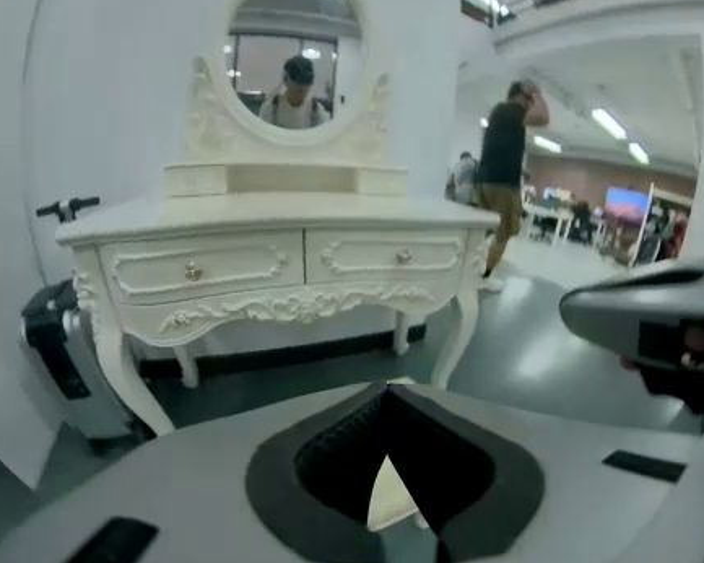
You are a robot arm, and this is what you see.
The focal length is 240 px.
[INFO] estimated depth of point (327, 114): 72.1 cm
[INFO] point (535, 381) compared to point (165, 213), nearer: Point (165, 213)
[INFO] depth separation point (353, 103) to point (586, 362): 34.6 cm
